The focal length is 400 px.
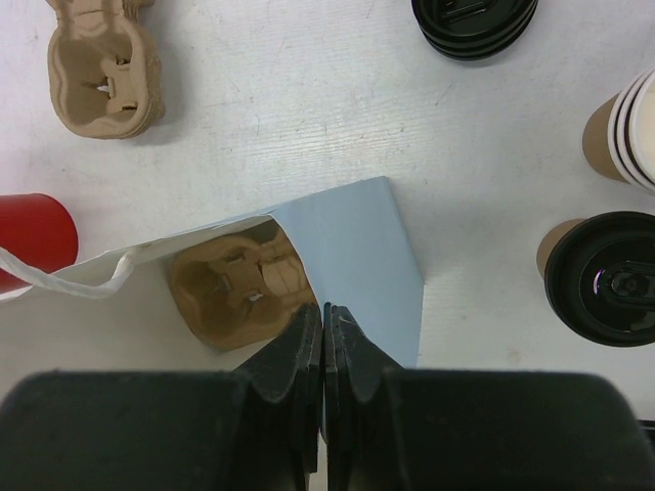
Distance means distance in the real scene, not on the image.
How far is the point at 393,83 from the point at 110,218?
33.9cm

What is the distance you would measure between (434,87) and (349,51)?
83 mm

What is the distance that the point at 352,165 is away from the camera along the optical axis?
14.85 inches

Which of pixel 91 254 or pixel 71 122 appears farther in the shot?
pixel 91 254

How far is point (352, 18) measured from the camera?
0.357 m

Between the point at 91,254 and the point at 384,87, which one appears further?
the point at 91,254

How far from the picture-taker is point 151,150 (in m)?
0.427

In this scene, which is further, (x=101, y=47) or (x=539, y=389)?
(x=101, y=47)

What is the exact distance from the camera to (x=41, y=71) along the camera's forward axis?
0.445 metres

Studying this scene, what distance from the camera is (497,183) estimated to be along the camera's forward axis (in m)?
0.348

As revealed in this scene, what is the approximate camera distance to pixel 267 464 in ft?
0.178

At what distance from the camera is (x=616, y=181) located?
325 millimetres

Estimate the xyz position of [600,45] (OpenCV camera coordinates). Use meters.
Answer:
(0.217, -0.157, 0.314)

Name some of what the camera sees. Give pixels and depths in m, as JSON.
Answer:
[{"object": "spare pulp tray", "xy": [102, 67], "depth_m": 0.404}, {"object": "stacked lids", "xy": [476, 26], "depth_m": 0.300}]

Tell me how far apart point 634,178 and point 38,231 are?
0.528 meters

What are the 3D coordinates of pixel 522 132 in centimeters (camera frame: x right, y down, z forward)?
(16.6, -9.4, 33.8)

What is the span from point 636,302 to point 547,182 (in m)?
0.129

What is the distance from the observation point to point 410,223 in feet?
1.221
